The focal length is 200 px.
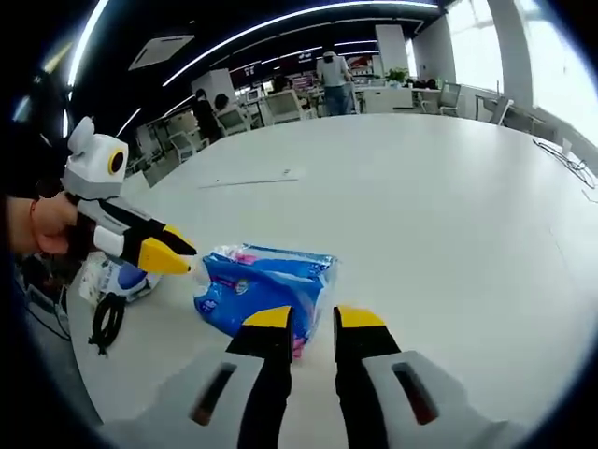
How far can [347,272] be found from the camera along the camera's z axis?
0.18m

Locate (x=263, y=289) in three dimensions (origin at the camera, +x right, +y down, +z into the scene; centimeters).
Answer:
(-3.9, 6.2, 16.2)

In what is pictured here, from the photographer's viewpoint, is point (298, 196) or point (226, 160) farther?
point (226, 160)

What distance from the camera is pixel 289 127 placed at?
76.6cm

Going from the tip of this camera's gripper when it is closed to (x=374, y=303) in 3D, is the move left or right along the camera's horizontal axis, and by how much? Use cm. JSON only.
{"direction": "right", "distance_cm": 4.4}

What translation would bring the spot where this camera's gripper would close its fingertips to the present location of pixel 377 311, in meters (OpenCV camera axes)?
(0.045, 0.021, 0.016)

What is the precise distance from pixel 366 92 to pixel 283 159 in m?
2.63

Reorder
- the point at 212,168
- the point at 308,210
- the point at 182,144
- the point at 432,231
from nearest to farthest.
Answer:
1. the point at 432,231
2. the point at 308,210
3. the point at 212,168
4. the point at 182,144

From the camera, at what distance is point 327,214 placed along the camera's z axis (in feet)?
0.84

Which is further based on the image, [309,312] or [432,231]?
[432,231]

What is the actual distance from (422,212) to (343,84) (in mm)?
2563

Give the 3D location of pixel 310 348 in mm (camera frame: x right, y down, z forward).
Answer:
(1, 102, 131)

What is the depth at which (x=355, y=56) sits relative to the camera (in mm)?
3870

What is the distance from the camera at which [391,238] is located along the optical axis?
20.1 centimetres

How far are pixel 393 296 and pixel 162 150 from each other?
5956mm

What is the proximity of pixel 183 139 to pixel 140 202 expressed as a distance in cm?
273.5

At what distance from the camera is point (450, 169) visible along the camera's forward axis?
28.4 centimetres

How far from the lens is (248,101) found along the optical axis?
9.878 ft

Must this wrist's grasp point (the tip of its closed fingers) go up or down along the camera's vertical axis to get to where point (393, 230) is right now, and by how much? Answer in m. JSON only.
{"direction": "up", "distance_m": 0.042}

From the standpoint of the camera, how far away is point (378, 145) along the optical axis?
417mm

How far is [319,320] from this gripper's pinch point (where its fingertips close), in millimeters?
36

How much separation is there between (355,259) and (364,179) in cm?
16.3

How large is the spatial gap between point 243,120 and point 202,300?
9.532 feet

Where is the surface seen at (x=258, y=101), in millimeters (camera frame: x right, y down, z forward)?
(-899, -2085, 2998)

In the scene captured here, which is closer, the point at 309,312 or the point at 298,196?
the point at 309,312

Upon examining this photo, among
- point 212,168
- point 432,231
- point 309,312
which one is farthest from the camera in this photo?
point 212,168

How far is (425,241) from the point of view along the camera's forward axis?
0.608 feet
